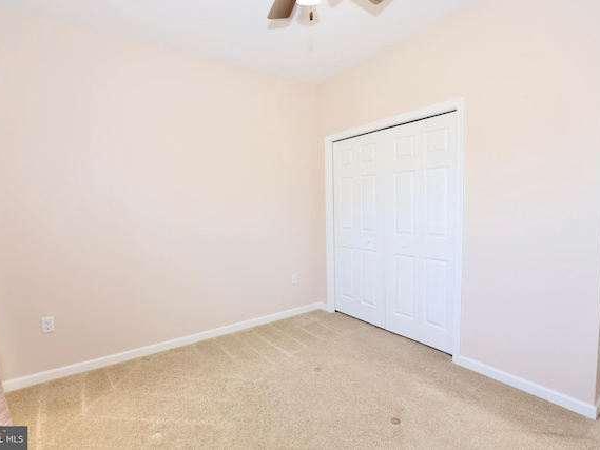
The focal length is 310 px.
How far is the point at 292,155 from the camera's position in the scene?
3.51m

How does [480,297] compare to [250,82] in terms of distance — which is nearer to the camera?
[480,297]

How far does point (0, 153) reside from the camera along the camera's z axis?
2081 mm

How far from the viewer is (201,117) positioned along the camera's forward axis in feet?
9.46

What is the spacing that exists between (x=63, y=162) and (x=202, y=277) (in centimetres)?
147

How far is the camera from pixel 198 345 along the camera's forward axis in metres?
2.86

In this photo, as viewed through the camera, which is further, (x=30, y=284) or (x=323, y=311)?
(x=323, y=311)

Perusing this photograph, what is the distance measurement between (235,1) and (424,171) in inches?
76.7

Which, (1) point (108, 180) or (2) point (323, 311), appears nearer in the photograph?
(1) point (108, 180)

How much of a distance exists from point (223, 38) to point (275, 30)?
1.52ft

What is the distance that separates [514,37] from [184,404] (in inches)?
127

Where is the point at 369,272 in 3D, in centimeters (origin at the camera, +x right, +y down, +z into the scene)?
(73, 50, 326)

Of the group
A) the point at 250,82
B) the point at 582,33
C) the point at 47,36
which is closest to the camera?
the point at 582,33

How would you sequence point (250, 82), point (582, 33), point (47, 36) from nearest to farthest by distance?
point (582, 33) → point (47, 36) → point (250, 82)

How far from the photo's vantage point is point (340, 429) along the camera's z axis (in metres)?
1.76

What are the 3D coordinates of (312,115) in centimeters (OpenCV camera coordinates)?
(15, -131, 365)

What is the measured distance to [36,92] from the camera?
7.16 feet

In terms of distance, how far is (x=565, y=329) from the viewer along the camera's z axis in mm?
1920

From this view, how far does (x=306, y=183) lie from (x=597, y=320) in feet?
8.76

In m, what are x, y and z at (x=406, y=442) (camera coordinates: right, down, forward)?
(0.57, 1.17, 1.66)

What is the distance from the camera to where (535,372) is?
206cm

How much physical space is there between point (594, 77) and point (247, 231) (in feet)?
9.15

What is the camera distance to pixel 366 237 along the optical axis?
325 cm
